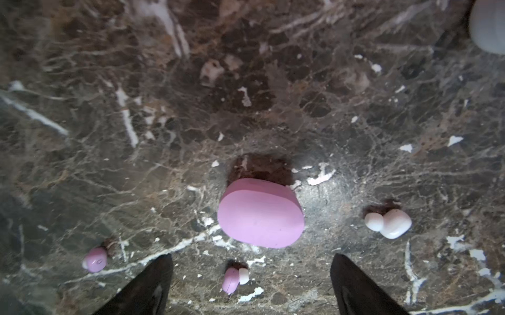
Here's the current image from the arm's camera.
If the lilac earbud at column 95, row 259 were pushed directly away from the centre of the photo, which way would it move in the image, left or right?
(A) right
(B) left
(B) left
Claim one says the lilac charging case at column 260, row 214 is the smaller object; claim two says the lilac earbud at column 95, row 259 is the smaller object. Which is right, claim two or claim one?
(A) claim one
(B) claim two
(B) claim two
With a single light equally far from each, which of the lilac charging case at column 260, row 214 or the lilac earbud at column 95, row 259 would shade a tinier patch of the surface behind it?
(A) the lilac earbud
(B) the lilac charging case
(A) the lilac earbud
